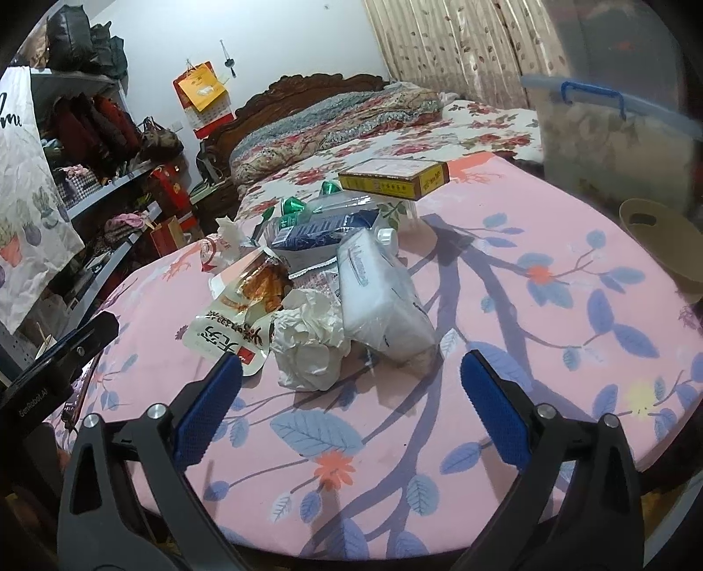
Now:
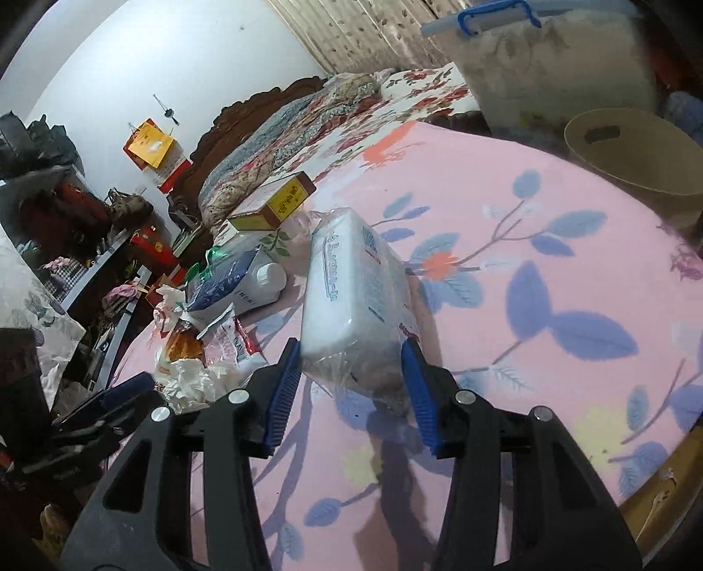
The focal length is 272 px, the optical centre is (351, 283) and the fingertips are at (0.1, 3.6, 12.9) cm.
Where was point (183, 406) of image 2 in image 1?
[300, 341]
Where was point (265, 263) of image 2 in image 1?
[386, 227]
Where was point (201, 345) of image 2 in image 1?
[285, 285]
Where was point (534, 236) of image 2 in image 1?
[602, 275]
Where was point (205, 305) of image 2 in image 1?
[300, 247]
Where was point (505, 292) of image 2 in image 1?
[586, 303]
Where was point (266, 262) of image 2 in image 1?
[386, 226]
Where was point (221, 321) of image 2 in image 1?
[325, 267]
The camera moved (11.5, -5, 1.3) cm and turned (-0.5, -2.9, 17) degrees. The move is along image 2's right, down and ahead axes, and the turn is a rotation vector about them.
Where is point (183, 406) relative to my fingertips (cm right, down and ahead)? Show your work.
Same point in image 1: (300, 341)
Lens distortion: too large to triangulate
Depth by eye ≈ 15.6 cm
Right of the camera ≈ -12.3 cm
Down from the camera ≈ 9.0 cm
From the fingertips = (right, down, depth) − fingertips = (-12.3, 9.0, 15.6) − (0.1, 3.6, 12.9) = (-12.4, 5.4, 2.7) cm
Would closing now pinch that exact spot? no
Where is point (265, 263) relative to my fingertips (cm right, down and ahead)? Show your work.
Same point in image 1: (386, 227)
Lens distortion: small
Without the rotation = (386, 227) rotated by (0.5, 2.9, -17) degrees = (382, 214)
Shift in x = 382 − 265 = 117 px
Pixels from centre = 382 − 351 = 31 px
Depth = (focal length × move right − pixels from centre × move ahead) / shift = (272 × 11.5 − 31 × 1.3) / 117 = (3128 − 40.3) / 117 = 3087.7 / 117 = 26.4 cm
Right of the camera ≈ -8.6 cm
Down from the camera ≈ -1.9 cm
From the fingertips = (right, down, depth) − fingertips = (-8.6, -1.9, 26.4) − (0.1, 3.6, 12.9) = (-8.7, -5.5, 13.5) cm
Would closing now pinch that exact spot? no
